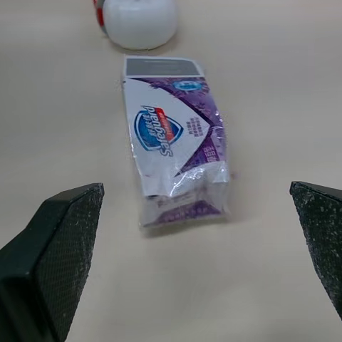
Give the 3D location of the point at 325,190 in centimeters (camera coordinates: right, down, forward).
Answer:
(4.8, 0.6, 8.6)

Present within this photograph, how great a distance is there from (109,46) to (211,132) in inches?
5.98

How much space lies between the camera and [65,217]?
2.73 inches

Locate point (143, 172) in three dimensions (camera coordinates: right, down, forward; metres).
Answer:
(-0.015, 0.001, 0.150)

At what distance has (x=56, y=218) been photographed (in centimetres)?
6.8

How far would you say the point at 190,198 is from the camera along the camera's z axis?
154mm

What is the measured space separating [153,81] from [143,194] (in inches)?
3.44

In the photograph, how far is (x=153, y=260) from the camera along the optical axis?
0.503 ft

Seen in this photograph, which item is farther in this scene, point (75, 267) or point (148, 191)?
point (148, 191)

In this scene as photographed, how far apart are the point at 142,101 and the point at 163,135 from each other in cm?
3.1

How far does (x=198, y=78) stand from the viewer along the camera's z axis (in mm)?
199

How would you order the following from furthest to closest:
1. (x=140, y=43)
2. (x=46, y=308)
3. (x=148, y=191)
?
1. (x=140, y=43)
2. (x=148, y=191)
3. (x=46, y=308)

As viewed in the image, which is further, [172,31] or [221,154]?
[172,31]

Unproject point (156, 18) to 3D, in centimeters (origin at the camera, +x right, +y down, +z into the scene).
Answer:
(-1.2, -12.8, 23.2)

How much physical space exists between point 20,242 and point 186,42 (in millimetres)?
247

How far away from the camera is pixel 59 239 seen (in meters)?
0.066

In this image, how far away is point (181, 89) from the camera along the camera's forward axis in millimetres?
188

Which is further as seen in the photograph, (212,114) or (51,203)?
(212,114)

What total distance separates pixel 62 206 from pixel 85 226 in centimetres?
1.5

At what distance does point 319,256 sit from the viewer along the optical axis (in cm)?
8.6

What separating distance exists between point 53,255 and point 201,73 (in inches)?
6.89

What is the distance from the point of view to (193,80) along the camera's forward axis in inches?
7.77

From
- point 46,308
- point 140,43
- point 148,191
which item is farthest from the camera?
point 140,43
